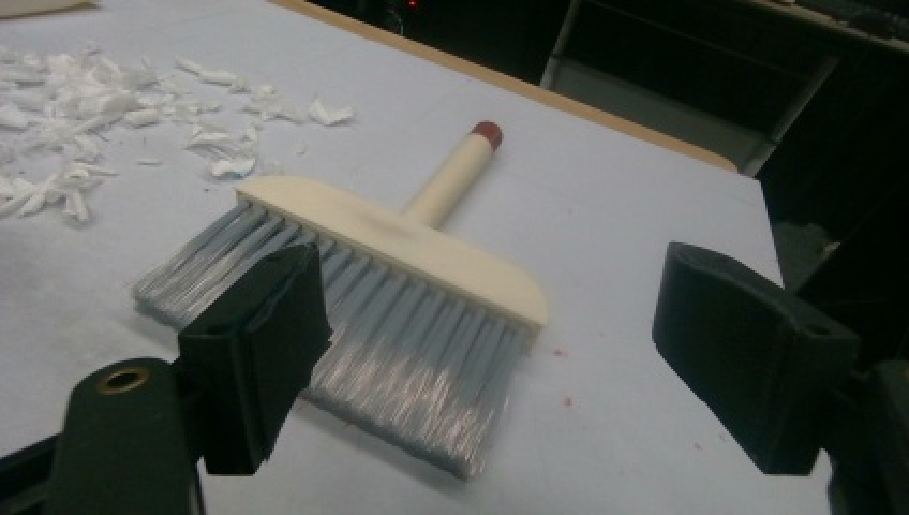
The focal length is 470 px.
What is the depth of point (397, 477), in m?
0.161
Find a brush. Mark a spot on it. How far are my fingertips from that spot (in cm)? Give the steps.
Where the fingertips would meet: at (490, 284), depth ≈ 11.2 cm
Brush: at (436, 307), depth ≈ 20.6 cm
Forward = object depth - fingertip depth = 20.6 - 11.2 = 9.4 cm
Right of the fingertips ≈ -1.7 cm
Down from the fingertips ≈ 1.6 cm
Total distance = sqrt(forward^2 + right^2 + down^2) = sqrt(9.4^2 + (-1.7)^2 + 1.6^2) = 9.7 cm
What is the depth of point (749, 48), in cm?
140.4
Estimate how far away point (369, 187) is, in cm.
28.6
